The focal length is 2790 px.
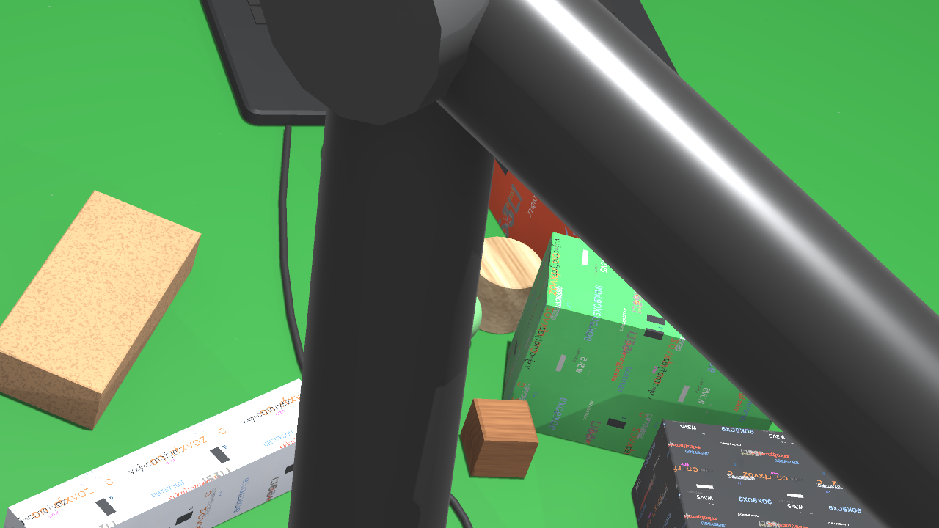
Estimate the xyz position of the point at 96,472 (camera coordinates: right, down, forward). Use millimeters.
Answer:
(-192, 107, 1433)

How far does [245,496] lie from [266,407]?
49 mm

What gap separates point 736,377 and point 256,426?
598 millimetres

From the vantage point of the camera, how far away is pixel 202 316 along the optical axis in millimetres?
1604

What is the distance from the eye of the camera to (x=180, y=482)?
144.4cm

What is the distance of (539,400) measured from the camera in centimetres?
158.8

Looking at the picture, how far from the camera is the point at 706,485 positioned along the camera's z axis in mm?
1519

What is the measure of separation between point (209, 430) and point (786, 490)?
319mm

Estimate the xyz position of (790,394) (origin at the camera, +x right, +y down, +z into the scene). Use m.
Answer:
(0.105, 0.043, 0.911)

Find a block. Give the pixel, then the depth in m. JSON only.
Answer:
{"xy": [499, 438], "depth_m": 1.547}

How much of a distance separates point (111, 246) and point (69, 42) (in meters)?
0.22

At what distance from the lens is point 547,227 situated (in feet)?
5.51

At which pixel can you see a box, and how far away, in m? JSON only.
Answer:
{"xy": [93, 308], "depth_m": 1.542}

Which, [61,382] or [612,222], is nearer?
[612,222]

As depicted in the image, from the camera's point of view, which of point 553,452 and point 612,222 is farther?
point 553,452

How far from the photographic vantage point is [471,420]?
156.8 centimetres

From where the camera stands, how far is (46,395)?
59.44 inches

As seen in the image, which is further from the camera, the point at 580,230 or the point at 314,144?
the point at 314,144

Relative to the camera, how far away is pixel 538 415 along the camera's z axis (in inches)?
62.84
